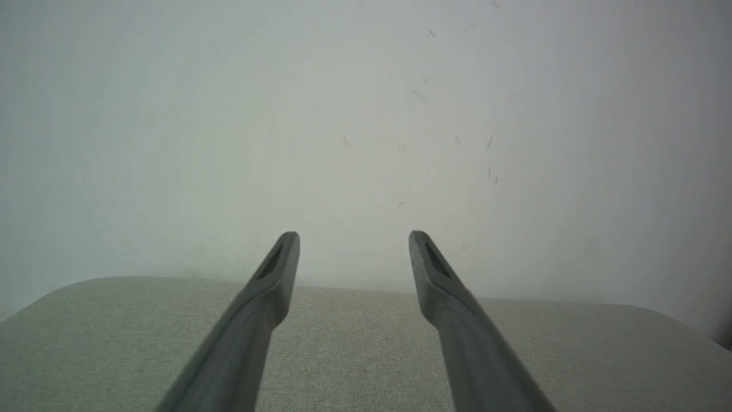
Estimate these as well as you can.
The spot at pixel (497, 78) and the spot at pixel (468, 335) differ in depth, and the closer of them is the spot at pixel (468, 335).
In this image, the depth of the spot at pixel (255, 135) is roughly 19 in.
The camera is separated from the spot at pixel (219, 256) by 21 in.
Judging by eye, the spot at pixel (444, 154) is 20 in from the camera.
Judging by eye, the spot at pixel (256, 257) is 22 in from the camera.
From the viewpoint of this photo, the spot at pixel (641, 154) is 22 in away.
